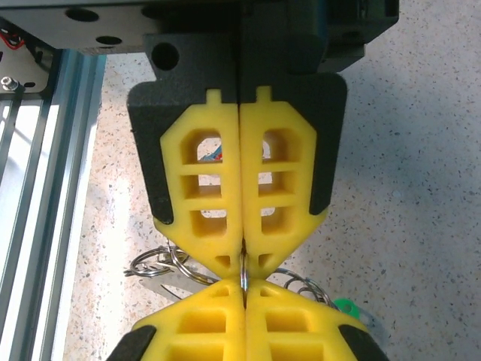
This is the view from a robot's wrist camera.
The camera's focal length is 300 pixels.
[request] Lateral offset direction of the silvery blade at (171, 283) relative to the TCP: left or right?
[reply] left
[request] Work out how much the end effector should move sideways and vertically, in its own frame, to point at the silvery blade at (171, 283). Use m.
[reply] left by 0.058 metres, down by 0.104 metres
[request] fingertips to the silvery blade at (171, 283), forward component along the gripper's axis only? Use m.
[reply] 0.107 metres
